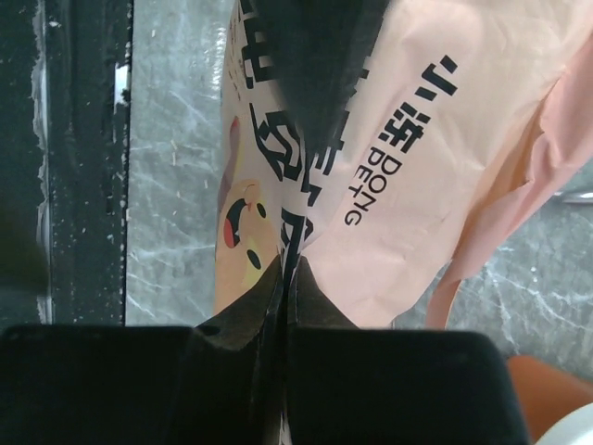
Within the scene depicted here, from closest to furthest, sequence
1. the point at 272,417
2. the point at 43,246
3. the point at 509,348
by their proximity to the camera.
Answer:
the point at 272,417
the point at 43,246
the point at 509,348

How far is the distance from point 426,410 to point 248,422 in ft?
0.134

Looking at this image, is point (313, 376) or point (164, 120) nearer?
point (313, 376)

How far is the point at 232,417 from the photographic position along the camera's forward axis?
52 millimetres

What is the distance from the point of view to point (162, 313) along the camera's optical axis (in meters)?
0.330

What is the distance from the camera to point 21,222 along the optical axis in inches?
11.97

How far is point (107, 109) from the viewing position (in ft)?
0.945

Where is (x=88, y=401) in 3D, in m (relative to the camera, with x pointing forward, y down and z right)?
(0.030, 0.015, -0.018)

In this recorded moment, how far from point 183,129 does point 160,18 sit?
3.28 inches

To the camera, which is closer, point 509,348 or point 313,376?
point 313,376

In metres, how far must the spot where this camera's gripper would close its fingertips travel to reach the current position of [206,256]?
0.187

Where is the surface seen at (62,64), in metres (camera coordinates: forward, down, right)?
(0.278, -0.120, -0.186)

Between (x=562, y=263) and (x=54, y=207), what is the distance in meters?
0.447

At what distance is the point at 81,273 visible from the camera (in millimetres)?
318

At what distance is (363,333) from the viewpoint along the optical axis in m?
0.034

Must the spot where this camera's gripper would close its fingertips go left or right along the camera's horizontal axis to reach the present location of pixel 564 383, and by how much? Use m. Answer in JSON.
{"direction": "right", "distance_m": 0.199}

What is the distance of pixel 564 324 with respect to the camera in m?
0.339

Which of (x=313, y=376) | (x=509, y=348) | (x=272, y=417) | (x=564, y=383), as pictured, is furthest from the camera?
(x=509, y=348)

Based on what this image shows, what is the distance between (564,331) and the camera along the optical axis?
13.39 inches

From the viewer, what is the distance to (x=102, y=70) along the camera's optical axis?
0.281 meters

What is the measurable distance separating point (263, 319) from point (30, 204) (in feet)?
1.016

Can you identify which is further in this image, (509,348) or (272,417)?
(509,348)

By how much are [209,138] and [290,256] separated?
0.204 meters

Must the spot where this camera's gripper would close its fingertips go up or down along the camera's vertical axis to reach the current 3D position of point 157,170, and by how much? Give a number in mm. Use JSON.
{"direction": "up", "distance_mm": 60}

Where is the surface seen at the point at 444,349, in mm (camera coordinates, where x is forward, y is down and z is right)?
(33, 12, 13)

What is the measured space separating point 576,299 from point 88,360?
16.14 inches

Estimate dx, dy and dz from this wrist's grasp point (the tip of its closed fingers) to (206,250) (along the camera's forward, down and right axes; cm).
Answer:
(16.7, 0.8, -7.9)
